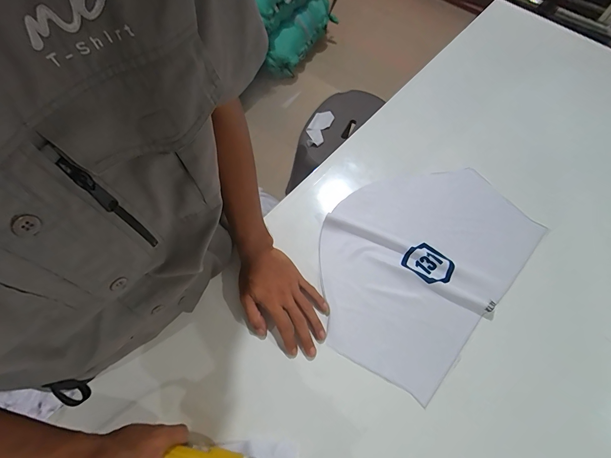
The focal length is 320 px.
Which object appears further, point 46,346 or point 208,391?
point 208,391

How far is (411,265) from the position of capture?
1.770ft

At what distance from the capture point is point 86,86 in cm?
19.9

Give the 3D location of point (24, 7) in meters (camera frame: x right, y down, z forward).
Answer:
(-0.142, -0.112, 0.161)

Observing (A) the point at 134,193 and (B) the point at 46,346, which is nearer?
(A) the point at 134,193

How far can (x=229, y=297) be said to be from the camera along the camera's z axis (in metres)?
0.53

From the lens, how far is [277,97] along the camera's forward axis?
6.117ft

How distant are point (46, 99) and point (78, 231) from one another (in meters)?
0.09

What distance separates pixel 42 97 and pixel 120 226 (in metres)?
0.10

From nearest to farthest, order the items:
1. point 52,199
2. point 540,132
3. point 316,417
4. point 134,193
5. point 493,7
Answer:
point 52,199, point 134,193, point 316,417, point 493,7, point 540,132

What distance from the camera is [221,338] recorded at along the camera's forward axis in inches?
19.78

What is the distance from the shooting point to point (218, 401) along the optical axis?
1.530ft

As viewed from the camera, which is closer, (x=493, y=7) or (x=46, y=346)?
(x=46, y=346)

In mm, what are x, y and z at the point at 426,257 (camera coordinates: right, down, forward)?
(204, 49, 533)

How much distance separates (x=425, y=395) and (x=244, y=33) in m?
0.52

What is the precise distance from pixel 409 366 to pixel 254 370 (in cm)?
23.3

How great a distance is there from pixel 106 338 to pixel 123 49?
0.28 m

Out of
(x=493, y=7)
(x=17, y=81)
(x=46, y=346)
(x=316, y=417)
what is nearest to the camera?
(x=17, y=81)

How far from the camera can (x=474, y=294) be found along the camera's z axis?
50.6 cm

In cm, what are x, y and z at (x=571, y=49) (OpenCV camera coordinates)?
(65.2, -44.1, 78.0)

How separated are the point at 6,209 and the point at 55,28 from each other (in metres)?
0.11

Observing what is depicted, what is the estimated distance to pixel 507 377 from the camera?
34.08 inches

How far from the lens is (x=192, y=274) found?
350 millimetres
